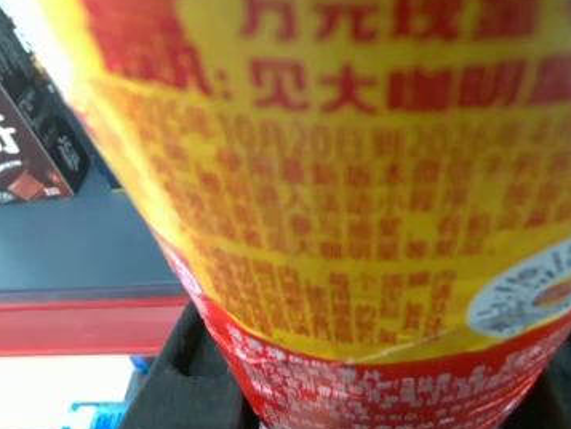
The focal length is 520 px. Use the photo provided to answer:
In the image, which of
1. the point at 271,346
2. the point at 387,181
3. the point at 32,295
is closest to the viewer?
the point at 387,181

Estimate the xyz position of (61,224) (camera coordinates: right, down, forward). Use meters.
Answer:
(-0.162, 0.009, 0.398)

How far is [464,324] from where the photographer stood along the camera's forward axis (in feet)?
0.164

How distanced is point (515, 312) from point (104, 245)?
1.164ft

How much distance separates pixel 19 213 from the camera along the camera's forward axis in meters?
0.414

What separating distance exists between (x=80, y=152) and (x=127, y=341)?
0.545ft

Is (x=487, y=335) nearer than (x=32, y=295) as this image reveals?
Yes

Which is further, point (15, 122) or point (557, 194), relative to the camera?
point (15, 122)

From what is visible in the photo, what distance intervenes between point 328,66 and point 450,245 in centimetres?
1.8

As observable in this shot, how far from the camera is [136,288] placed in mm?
335

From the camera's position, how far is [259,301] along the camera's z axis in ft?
0.171

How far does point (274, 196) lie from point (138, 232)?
35.0 cm

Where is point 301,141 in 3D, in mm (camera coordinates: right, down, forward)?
(1, -5, 37)

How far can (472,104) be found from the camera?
0.108 feet

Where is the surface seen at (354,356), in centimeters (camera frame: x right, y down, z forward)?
(0.7, 1.5, 5.5)

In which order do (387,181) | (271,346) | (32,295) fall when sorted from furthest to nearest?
1. (32,295)
2. (271,346)
3. (387,181)

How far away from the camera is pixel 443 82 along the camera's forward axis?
0.032 m

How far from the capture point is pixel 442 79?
0.106 feet

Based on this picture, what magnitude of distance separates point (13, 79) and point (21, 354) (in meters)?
0.182

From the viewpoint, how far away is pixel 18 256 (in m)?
0.378

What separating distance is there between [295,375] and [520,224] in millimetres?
33

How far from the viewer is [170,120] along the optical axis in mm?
39

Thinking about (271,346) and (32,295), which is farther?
(32,295)
